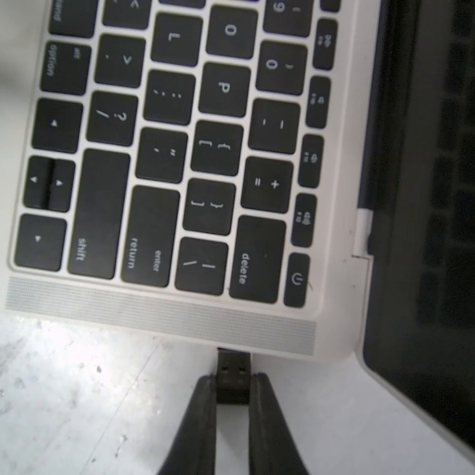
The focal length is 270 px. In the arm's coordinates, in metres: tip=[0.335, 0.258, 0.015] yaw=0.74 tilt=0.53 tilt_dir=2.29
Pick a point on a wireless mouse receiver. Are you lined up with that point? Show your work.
Wireless mouse receiver: at (234, 375)
Where the gripper would land: (234, 389)
Gap right in the picture ≈ 0.000 m
Gap up in the picture ≈ 0.006 m
Picture right, in the arm's axes = (cos(yaw), sin(yaw)) = (cos(0.74), sin(0.74)) = (0.738, 0.674)
Picture up, in the arm's axes = (-sin(yaw), cos(yaw)) = (-0.674, 0.738)
Move = gap right × picture right + gap up × picture up = 0.000 × (0.738, 0.674) + 0.006 × (-0.674, 0.738) = (-0.004, 0.004) m
Target = tip + move = (0.335, 0.258) + (-0.004, 0.004) = (0.331, 0.262) m
Distance to move = √((-0.004)² + 0.004²) = 0.006 m
Lined up (within 0.02 m)? 0.006 < 0.02, so yes
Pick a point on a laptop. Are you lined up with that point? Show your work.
Laptop: at (158, 316)
Where the gripper would land: (234, 389)
Gap right in the picture ≈ -0.026 m
Gap up in the picture ≈ 0.025 m
Picture right, in the arm's axes = (cos(yaw), sin(yaw)) = (cos(0.74), sin(0.74)) = (0.738, 0.674)
Picture up, in the arm's axes = (-sin(yaw), cos(yaw)) = (-0.674, 0.738)
Move = gap right × picture right + gap up × picture up = -0.026 × (0.738, 0.674) + 0.025 × (-0.674, 0.738) = (-0.036, 0.001) m
Target = tip + move = (0.335, 0.258) + (-0.036, 0.001) = (0.299, 0.259) m
Distance to move = √((-0.036)² + 0.001²) = 0.036 m
Lined up (within 0.02 m)? 0.036 ≥ 0.02, so no
